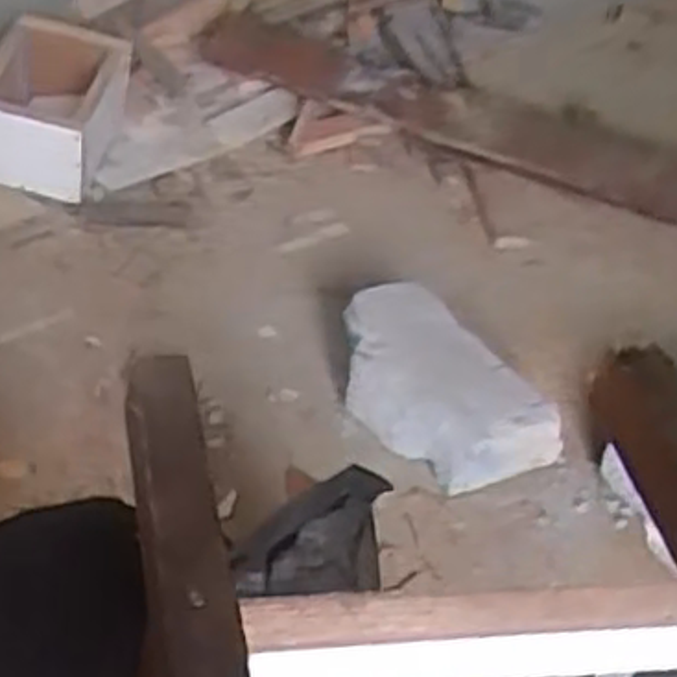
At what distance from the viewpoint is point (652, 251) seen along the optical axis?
4.343 feet

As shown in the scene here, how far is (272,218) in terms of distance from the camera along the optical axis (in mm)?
1277

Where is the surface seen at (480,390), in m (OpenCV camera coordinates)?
(0.121, 0.045, 1.024)

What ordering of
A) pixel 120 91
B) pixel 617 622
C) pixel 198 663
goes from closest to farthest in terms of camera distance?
pixel 198 663 → pixel 617 622 → pixel 120 91

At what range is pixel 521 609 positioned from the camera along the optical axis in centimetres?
36.1

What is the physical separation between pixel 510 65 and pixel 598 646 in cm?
128.2

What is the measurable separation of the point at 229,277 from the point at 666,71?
78.0 cm

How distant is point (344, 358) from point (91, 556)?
62.6cm

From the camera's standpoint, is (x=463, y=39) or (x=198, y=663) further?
(x=463, y=39)

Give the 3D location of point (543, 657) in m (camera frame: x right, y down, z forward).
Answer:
(0.063, 0.100, 0.369)

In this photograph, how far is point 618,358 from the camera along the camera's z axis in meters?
0.47

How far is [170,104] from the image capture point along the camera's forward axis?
4.652ft

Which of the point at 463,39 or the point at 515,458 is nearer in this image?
the point at 515,458

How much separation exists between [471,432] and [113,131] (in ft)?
1.87

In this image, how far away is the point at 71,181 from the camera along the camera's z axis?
120.9 cm

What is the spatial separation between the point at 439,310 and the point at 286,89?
44.0 centimetres

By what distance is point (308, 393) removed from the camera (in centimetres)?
106.8

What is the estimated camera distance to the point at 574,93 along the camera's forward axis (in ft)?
5.16

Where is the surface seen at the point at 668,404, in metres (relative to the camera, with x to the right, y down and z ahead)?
(0.124, 0.025, 0.453)

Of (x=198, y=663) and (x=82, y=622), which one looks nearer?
(x=198, y=663)

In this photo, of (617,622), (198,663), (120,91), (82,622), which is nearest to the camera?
(198,663)

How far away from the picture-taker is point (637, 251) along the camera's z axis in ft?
4.35

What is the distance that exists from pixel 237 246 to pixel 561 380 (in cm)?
35.8
